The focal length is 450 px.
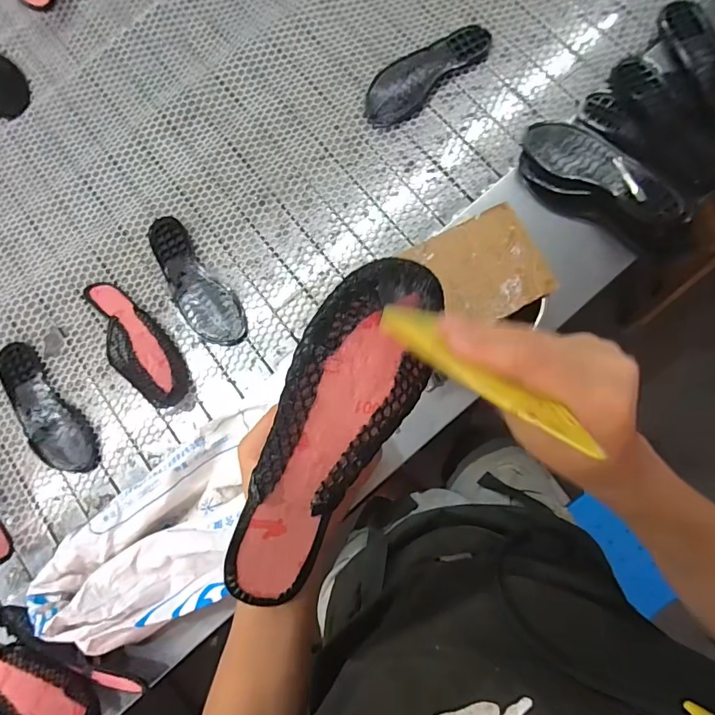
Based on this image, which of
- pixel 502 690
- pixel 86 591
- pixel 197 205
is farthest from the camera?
pixel 197 205

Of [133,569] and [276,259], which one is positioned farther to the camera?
[276,259]

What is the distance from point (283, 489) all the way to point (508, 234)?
0.50 m

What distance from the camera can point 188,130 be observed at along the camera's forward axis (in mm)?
836

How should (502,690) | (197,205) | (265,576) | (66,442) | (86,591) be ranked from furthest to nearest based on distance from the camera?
(197,205), (66,442), (86,591), (265,576), (502,690)

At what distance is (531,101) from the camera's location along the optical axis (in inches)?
30.94

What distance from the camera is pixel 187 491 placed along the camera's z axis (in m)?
0.61

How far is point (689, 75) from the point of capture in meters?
0.72

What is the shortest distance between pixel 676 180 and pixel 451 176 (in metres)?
0.34

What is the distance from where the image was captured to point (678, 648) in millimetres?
296

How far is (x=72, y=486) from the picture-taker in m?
0.73

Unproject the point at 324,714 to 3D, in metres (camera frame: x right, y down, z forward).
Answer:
(-0.023, 0.243, 0.303)

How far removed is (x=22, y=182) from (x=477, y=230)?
84.0 cm

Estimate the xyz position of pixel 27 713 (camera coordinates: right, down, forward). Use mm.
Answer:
(-418, 451, 564)

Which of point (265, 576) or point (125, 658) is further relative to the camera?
point (125, 658)

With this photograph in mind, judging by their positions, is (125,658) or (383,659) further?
(125,658)

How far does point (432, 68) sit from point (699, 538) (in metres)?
0.83

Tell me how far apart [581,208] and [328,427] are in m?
0.63

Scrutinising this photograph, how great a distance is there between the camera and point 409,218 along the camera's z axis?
76.8 cm

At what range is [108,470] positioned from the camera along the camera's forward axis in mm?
732

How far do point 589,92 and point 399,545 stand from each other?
0.80 meters

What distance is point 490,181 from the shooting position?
0.76 meters

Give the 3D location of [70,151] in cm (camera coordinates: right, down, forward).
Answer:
(-54.3, -38.9, 84.2)
